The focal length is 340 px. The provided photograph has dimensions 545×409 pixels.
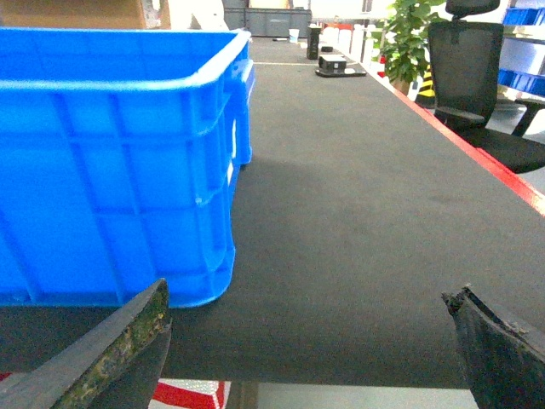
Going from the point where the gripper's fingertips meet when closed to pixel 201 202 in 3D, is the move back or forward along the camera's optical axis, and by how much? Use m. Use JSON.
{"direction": "forward", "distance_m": 0.120}

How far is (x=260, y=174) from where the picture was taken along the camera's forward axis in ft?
1.568

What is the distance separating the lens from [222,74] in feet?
0.702

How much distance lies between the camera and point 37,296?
0.807ft

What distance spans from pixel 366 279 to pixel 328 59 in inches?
44.87

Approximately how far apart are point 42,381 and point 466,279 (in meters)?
0.316

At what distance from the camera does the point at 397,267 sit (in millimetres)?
309

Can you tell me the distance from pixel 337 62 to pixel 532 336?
1.300 meters

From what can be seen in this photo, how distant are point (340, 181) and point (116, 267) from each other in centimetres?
30.8

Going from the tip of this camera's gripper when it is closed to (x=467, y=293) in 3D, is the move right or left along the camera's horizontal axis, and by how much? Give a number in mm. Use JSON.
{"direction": "right", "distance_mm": 43}

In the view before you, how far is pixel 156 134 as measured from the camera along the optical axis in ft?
0.611

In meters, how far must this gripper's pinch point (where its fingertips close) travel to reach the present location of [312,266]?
0.209

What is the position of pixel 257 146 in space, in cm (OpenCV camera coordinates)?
(-3.8, -11.1, 57.9)

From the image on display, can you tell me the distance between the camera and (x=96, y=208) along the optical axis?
21.0 cm

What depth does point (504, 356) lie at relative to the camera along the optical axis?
76mm

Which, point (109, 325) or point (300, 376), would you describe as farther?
point (300, 376)

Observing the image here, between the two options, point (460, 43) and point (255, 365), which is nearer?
point (255, 365)

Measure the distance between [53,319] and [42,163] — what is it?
0.444 feet

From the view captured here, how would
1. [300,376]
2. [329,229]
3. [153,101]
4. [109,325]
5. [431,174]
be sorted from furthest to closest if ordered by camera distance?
[431,174]
[329,229]
[300,376]
[153,101]
[109,325]

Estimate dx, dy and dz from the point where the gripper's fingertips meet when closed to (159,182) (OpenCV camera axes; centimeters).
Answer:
(-8.1, -4.0, 10.2)

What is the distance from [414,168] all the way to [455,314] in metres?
0.450

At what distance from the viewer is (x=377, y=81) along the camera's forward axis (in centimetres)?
111.1

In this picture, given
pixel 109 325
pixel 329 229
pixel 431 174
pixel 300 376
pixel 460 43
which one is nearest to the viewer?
pixel 109 325

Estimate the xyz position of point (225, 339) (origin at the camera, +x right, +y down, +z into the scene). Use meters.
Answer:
(-0.041, 0.096, 0.254)

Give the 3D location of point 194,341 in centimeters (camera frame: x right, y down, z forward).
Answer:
(-6.3, 9.6, 25.2)

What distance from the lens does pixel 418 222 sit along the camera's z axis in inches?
14.72

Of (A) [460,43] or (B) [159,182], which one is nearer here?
(B) [159,182]
